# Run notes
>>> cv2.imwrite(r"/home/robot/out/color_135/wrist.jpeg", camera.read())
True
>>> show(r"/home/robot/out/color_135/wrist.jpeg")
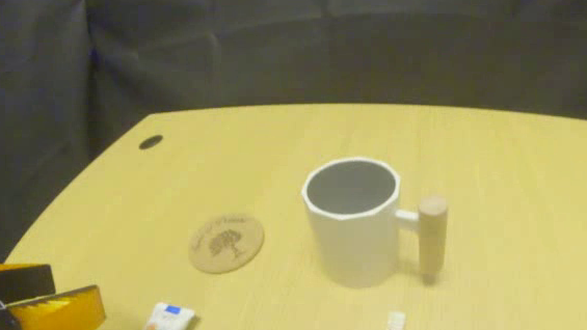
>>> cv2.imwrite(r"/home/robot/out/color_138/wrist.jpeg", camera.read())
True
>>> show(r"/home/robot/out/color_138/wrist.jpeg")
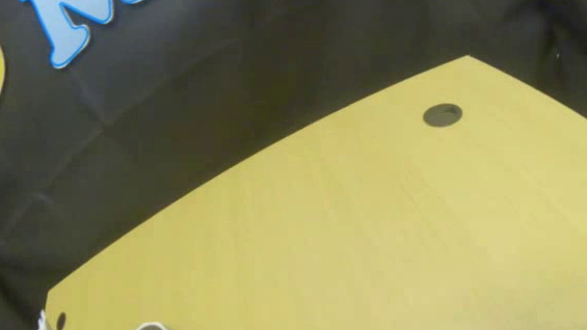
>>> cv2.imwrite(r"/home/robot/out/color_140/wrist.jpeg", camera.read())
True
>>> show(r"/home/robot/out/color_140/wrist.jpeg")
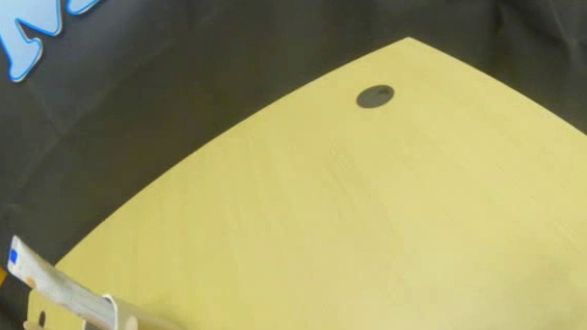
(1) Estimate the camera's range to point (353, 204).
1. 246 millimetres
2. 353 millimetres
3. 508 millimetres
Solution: 2. 353 millimetres
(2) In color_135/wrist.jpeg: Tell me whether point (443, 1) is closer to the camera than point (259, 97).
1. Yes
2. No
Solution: 1. Yes
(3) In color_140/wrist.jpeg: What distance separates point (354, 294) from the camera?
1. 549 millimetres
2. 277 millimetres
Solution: 2. 277 millimetres
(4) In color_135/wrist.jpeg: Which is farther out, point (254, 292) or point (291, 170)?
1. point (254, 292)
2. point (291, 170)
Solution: 2. point (291, 170)
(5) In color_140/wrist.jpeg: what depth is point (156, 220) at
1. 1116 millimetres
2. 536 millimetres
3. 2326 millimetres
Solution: 2. 536 millimetres
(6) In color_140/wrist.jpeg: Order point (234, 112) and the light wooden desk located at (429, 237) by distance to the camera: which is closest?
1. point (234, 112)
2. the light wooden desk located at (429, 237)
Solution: 2. the light wooden desk located at (429, 237)
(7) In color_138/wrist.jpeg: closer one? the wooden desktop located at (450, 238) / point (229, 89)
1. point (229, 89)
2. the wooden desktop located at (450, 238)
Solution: 2. the wooden desktop located at (450, 238)
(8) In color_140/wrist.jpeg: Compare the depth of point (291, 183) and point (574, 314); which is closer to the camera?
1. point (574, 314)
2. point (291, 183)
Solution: 1. point (574, 314)
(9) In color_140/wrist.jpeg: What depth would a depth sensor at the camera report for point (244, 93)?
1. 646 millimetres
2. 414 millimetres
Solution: 1. 646 millimetres
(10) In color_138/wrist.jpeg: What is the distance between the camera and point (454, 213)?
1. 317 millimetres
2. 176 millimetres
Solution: 1. 317 millimetres
